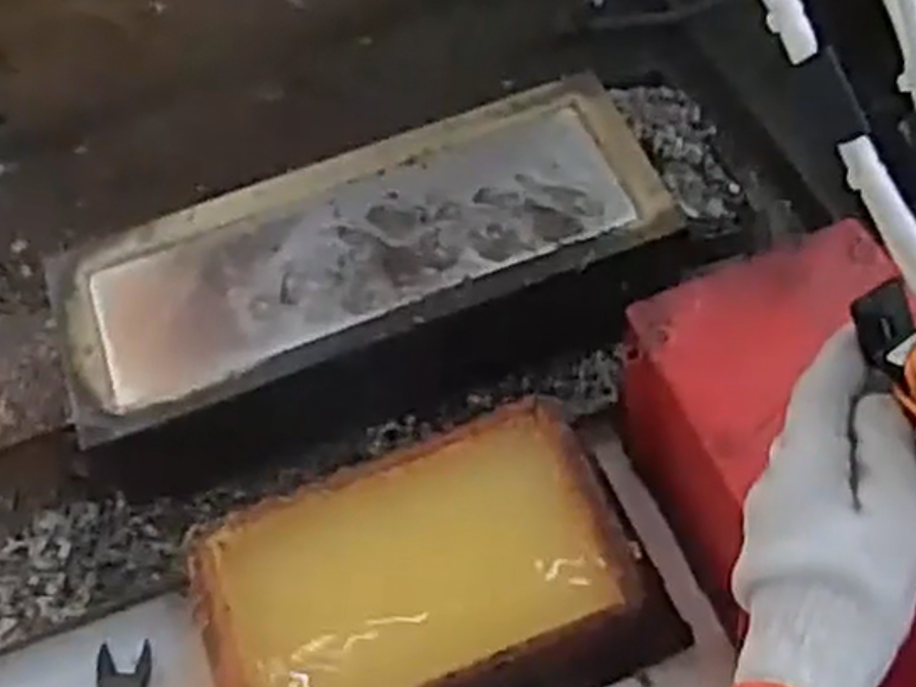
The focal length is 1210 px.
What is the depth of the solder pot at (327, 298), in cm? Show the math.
Edges: (67, 398), (654, 166)
True size ≈ 36.9 cm
Size in the image = √((654 - 67)² + (398 - 166)²) = 631 px
Distance from the camera = focal length × true size / size in the image = 1210 × 36.9 / 631 = 70.8 cm
